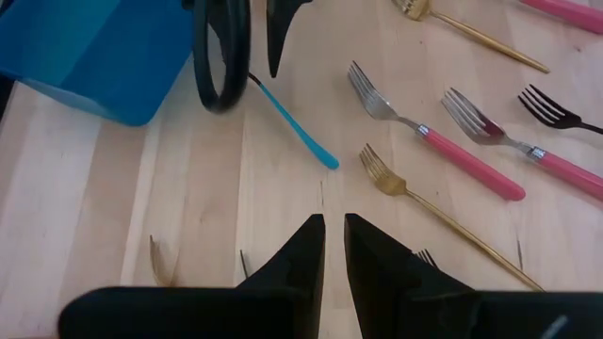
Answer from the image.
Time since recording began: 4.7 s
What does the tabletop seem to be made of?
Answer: Light-coloured wood
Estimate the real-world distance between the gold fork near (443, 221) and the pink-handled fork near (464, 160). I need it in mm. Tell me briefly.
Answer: Approximately 57 millimetres.
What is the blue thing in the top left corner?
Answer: It looks like a blue plastic bin or tray.
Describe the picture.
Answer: A dark gripper hovers over a table scattered with gold, black and pink-handled cutlery, with a blue container at the top left.
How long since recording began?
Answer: 4.7 seconds
